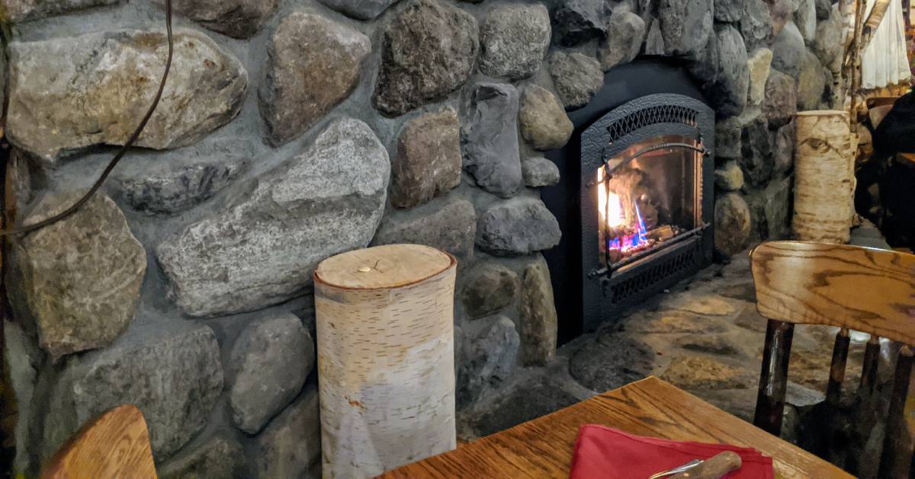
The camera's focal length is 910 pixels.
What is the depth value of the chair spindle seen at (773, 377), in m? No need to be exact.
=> ~1.70 metres
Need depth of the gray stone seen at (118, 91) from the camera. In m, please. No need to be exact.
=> ~1.79 metres
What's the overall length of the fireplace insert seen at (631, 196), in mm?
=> ~917 millimetres
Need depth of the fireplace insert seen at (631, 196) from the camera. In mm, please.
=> ~3155 millimetres
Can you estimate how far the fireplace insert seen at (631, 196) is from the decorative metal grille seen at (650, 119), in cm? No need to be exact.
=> ~31 centimetres
